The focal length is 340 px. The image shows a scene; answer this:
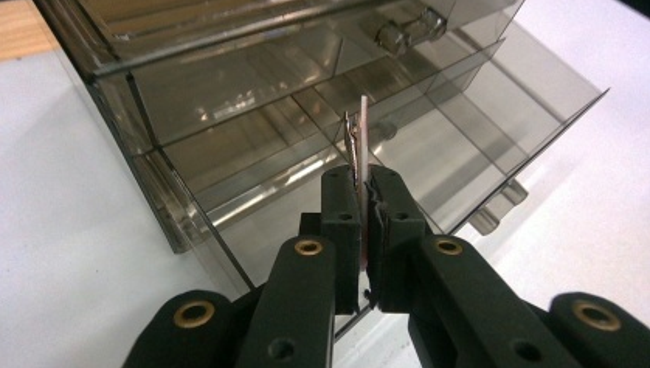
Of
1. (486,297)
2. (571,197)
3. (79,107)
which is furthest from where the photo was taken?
(571,197)

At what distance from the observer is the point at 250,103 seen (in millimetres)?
116

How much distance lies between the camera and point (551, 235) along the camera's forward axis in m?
0.20

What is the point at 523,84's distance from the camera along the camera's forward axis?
217mm

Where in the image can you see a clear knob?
(399, 33)

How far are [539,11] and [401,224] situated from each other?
41.6 centimetres

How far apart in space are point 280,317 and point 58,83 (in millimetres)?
223

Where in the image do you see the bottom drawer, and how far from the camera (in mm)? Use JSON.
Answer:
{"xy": [432, 137], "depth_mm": 232}

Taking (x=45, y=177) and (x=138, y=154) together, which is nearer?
(x=138, y=154)

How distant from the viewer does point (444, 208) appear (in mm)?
201

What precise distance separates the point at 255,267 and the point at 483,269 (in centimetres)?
11.8

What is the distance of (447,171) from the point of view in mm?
218

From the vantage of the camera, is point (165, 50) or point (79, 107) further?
point (79, 107)

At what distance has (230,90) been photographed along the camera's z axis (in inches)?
4.12

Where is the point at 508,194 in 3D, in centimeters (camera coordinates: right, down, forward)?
(8.3, 0.5, 15.1)

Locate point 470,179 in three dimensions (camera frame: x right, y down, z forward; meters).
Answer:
(0.094, -0.003, 0.217)

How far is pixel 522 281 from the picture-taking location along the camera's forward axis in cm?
18.4

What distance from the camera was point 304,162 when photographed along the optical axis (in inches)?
7.78

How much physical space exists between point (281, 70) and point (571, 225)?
0.683ft
